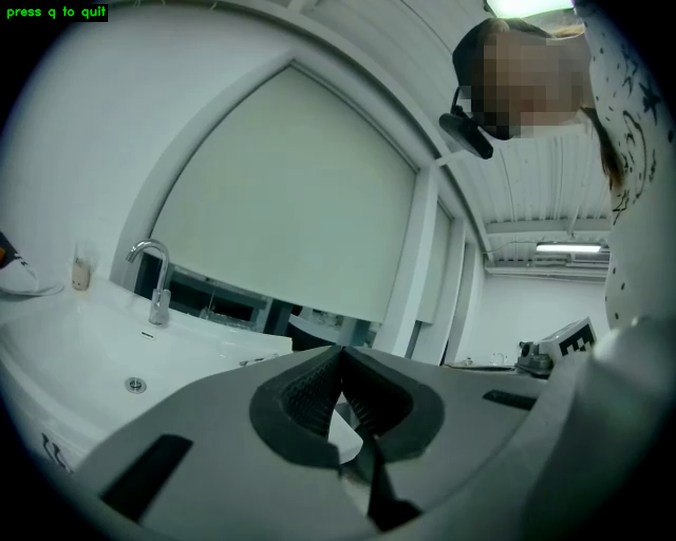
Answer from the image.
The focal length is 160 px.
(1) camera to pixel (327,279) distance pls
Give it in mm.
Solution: roughly 973 mm
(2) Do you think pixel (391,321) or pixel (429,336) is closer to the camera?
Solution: pixel (391,321)
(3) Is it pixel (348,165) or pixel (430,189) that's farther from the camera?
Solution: pixel (430,189)
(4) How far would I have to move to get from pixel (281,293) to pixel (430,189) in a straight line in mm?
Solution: roughly 1659 mm
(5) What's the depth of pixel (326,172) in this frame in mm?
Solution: roughly 922 mm
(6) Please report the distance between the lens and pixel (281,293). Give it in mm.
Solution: roughly 822 mm
